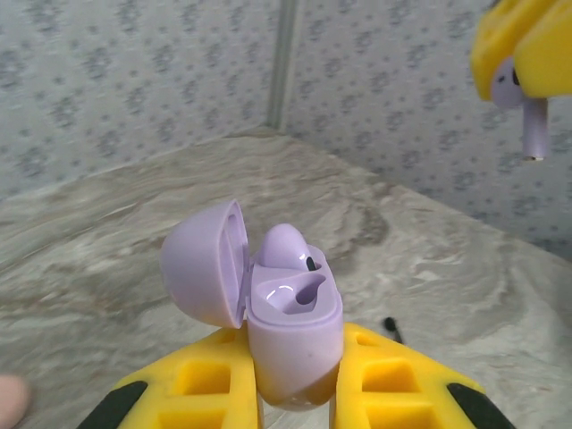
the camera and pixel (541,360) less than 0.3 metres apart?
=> nope
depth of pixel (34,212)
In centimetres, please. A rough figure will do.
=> 47
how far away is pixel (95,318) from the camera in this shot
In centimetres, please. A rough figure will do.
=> 35
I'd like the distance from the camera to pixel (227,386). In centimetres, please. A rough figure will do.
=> 7
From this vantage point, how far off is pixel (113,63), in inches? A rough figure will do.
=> 21
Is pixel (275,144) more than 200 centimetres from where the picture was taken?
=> nope
